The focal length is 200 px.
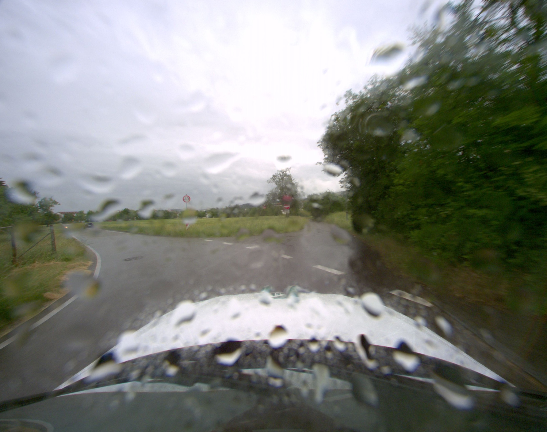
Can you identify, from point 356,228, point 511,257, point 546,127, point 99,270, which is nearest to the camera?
point 546,127

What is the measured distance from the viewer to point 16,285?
135 inches

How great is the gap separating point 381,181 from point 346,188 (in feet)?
8.06

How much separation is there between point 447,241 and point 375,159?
4.23 metres

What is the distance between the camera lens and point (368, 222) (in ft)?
40.1

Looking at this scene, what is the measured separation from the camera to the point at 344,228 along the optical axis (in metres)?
16.9

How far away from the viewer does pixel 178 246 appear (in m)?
16.3

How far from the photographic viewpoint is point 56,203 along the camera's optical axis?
41.9m

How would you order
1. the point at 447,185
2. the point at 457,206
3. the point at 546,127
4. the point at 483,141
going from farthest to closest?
the point at 457,206 > the point at 447,185 > the point at 483,141 > the point at 546,127

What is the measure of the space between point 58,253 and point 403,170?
495 inches

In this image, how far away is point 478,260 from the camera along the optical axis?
3696mm

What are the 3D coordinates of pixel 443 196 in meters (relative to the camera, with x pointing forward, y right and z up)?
(5.30, 4.30, 0.46)

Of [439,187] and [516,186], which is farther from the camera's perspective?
[439,187]

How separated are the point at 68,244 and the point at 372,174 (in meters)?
14.6

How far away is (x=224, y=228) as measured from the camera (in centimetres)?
1646

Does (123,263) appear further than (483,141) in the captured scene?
Yes

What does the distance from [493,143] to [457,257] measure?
7.01 feet

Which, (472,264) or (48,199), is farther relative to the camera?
(48,199)

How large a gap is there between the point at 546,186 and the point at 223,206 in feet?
55.4

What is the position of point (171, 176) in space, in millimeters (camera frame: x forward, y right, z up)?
(16089, -8320, 3004)

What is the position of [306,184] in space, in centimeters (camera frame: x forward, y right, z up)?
(1940, 279, 279)

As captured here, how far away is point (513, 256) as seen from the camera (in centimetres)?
321

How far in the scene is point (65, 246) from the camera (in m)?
10.0
